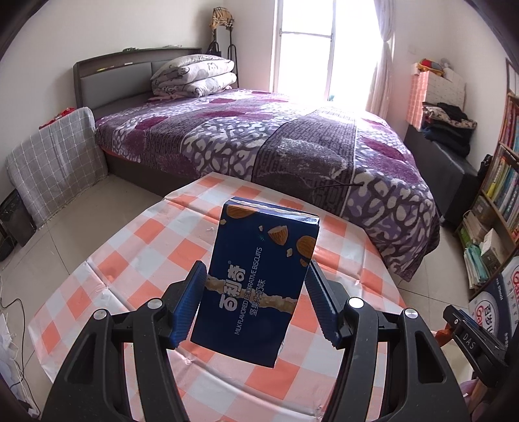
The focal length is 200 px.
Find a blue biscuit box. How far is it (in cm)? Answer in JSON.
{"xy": [265, 243], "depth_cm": 10.1}
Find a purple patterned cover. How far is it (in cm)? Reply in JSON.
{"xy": [305, 151], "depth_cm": 50.9}
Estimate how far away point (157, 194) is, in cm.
91.4
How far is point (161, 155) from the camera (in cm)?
68.9
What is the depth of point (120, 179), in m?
1.03
